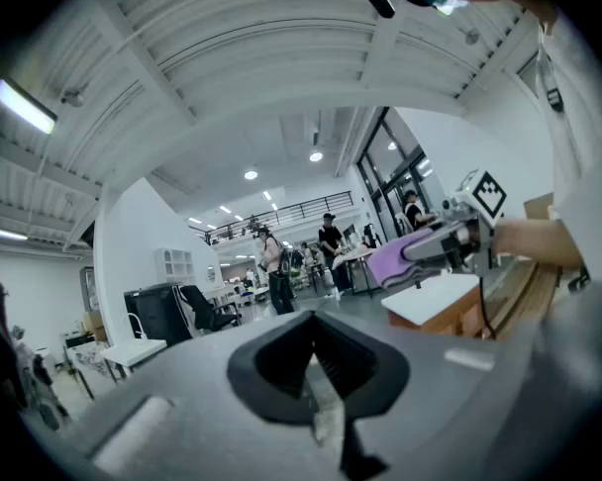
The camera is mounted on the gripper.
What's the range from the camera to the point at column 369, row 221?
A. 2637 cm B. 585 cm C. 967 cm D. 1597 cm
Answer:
B. 585 cm
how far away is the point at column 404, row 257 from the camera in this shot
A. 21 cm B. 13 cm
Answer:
A. 21 cm
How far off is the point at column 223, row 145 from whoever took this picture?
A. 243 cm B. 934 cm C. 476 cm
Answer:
C. 476 cm
